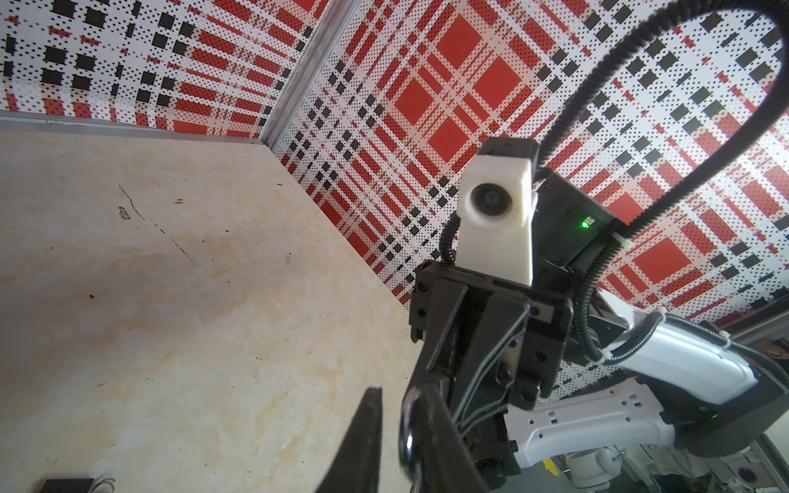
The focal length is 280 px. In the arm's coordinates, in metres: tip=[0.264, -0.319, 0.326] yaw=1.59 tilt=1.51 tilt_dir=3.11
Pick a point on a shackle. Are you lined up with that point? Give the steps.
Shackle: pixel (406, 430)
Going straight down, the gripper lands at: (398, 404)
Offset right in the image: about -0.003 m
Offset up in the image: about -0.011 m
Image right, in the arm's axes = (cos(yaw), sin(yaw)) = (cos(1.59), sin(1.59)) = (-0.019, 1.000)
Image up, in the arm's axes = (-sin(yaw), cos(yaw)) = (-1.000, -0.019)
Move = offset right * image right + offset up * image up = -0.003 * (-0.019, 1.000) + (-0.011) * (-1.000, -0.019) = (0.011, -0.003) m
Target = tip + move = (0.264, -0.319) + (0.011, -0.003) = (0.275, -0.322) m
Length of the move = sqrt(0.011^2 + (-0.003)^2) = 0.011 m
Lined up (within 0.02 m)? 0.011 < 0.02, so yes
